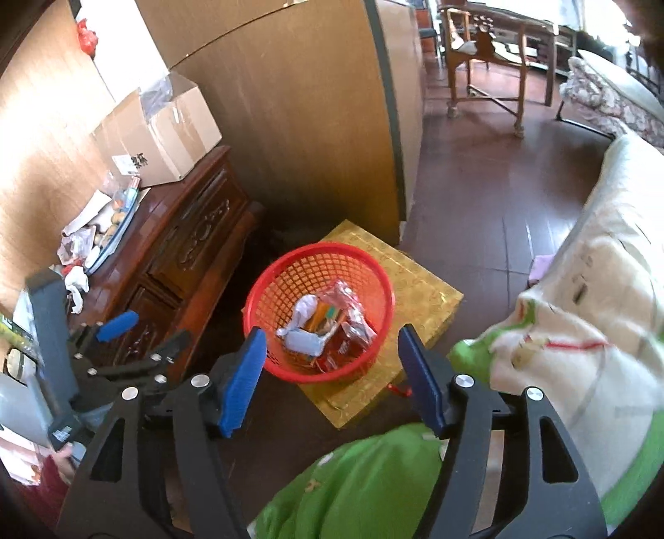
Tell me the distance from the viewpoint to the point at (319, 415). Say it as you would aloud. five hundred forty-four millimetres
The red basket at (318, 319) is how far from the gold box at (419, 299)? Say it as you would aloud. two hundred ten millimetres
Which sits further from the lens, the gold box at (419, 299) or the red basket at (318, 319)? the gold box
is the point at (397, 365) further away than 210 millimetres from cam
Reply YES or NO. YES
